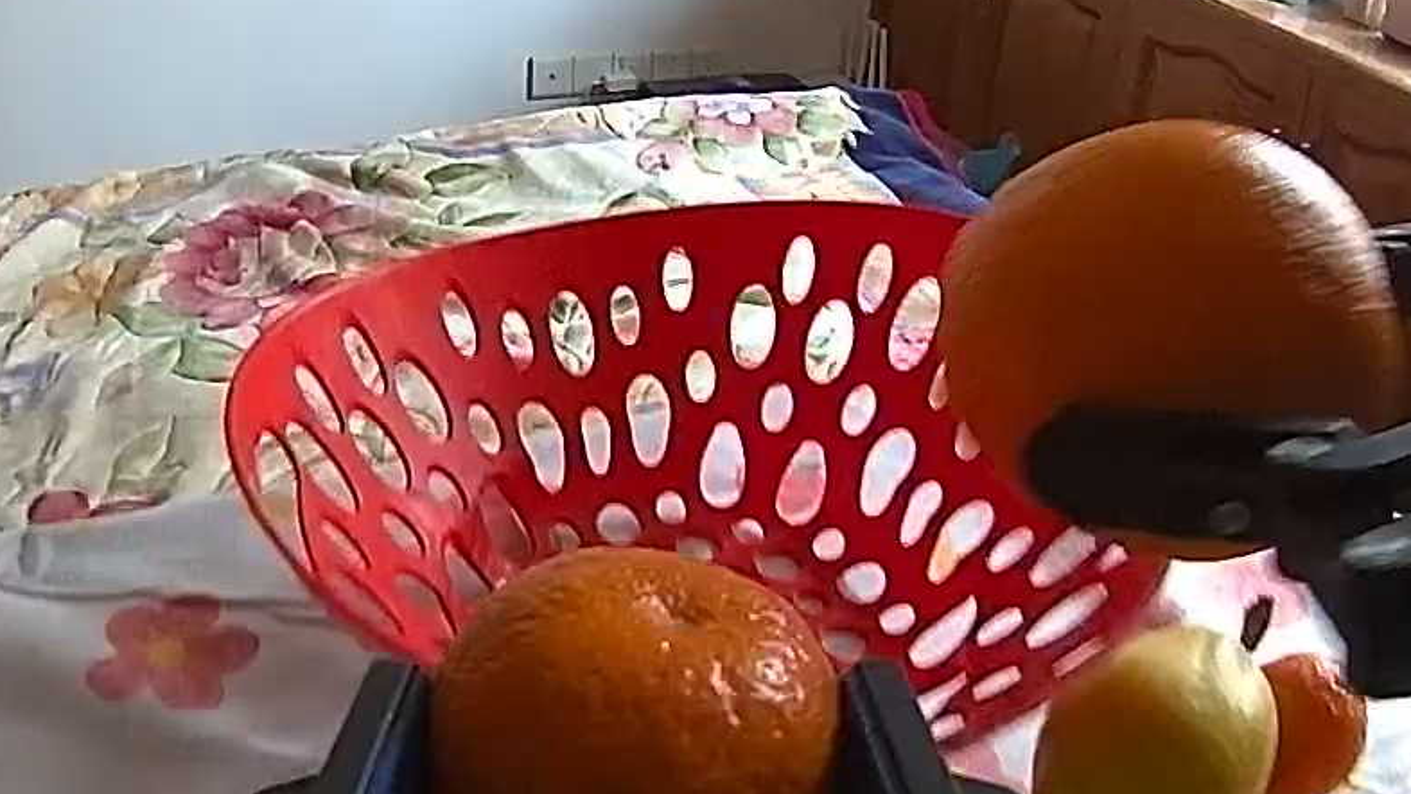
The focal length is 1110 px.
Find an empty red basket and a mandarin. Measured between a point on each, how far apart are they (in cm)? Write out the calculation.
Empty red basket: at (652, 403), depth ≈ 38.1 cm
Mandarin: at (638, 744), depth ≈ 10.2 cm
Offset across the image ≈ 3.3 cm
Depth offset = 38.1 − 10.2 = 27.9 cm
Total distance = √(offset across the image² + depth offset²) = √(3.3² + 27.9²) = 28.1 cm
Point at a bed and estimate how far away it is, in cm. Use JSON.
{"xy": [78, 295], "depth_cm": 102.6}
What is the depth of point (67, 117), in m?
1.821
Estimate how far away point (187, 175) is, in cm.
126.8
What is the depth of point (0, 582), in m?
0.328
